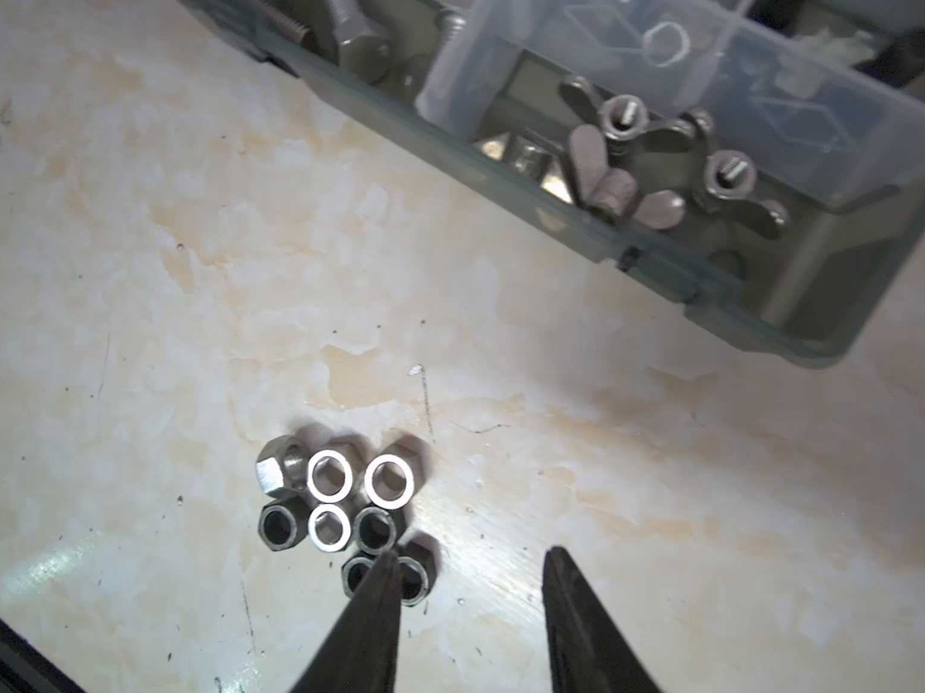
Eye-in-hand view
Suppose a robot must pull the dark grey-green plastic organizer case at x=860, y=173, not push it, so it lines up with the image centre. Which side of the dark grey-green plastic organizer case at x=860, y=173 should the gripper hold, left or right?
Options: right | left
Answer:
left
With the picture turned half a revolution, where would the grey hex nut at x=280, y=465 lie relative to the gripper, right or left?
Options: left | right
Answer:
right
